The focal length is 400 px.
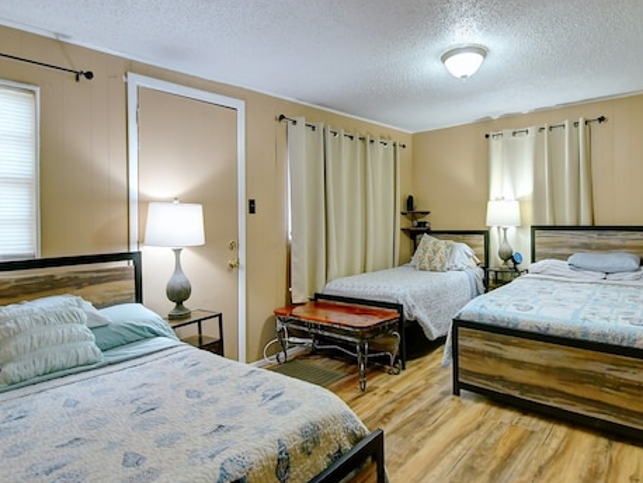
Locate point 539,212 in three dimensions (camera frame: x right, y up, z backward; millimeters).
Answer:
(2428, 323, -4166)

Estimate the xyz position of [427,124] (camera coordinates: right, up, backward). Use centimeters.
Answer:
(137, 151, -491)

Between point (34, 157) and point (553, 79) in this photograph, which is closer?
point (34, 157)

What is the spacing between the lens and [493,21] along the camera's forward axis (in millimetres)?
2198

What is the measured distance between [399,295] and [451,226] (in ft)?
6.61

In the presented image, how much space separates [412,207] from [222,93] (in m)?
2.95

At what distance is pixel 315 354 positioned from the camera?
3967 millimetres

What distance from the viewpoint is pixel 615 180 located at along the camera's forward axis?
3.68 meters

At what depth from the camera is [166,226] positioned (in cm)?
281

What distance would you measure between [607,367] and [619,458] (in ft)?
1.51

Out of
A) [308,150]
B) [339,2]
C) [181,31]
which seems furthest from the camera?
[308,150]

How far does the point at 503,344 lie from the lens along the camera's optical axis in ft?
8.49

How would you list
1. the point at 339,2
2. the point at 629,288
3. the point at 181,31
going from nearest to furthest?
the point at 339,2
the point at 181,31
the point at 629,288

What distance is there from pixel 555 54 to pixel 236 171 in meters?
2.67

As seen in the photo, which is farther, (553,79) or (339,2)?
(553,79)

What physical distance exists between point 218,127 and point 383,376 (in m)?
2.48

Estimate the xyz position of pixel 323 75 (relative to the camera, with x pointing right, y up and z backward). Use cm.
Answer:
(3, 136, -320)

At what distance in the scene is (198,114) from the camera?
3.27 m

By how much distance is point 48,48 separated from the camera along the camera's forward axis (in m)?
2.58

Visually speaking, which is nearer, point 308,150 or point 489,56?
point 489,56

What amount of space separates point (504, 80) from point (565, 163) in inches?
53.4

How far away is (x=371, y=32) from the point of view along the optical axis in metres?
2.40

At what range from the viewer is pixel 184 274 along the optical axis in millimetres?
3166
